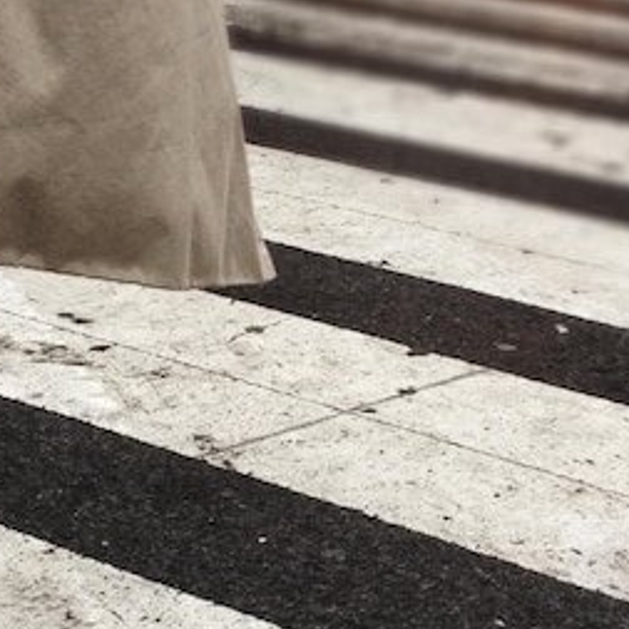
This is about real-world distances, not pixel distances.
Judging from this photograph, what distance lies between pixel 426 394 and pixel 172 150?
164 centimetres

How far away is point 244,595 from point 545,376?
825mm

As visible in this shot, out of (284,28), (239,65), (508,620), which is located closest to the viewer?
(239,65)

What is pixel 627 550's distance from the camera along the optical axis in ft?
9.75

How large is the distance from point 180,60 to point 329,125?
3.56 metres

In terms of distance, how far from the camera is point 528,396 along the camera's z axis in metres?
3.31

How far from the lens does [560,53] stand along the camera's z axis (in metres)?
7.19

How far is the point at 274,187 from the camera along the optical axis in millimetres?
2393

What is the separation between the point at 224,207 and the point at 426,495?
4.28ft

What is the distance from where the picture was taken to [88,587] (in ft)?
8.76

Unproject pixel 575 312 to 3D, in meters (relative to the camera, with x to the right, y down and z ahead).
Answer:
(0.42, 0.00, 3.60)

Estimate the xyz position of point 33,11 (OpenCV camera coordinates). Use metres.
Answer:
(-0.21, -0.23, 1.63)

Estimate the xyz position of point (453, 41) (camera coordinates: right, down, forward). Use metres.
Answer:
(0.45, -0.88, 7.11)

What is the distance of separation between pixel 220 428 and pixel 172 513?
28 centimetres

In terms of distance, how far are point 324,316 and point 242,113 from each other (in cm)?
135

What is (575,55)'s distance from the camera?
7183 millimetres

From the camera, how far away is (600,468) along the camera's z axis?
3.19m

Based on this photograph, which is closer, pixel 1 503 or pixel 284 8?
pixel 1 503

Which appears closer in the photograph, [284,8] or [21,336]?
[21,336]

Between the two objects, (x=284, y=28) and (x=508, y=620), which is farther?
(x=284, y=28)

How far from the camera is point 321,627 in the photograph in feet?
8.72

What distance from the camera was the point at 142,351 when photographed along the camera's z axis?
3.23m

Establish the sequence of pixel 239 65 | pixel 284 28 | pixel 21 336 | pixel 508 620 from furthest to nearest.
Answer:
1. pixel 284 28
2. pixel 21 336
3. pixel 508 620
4. pixel 239 65
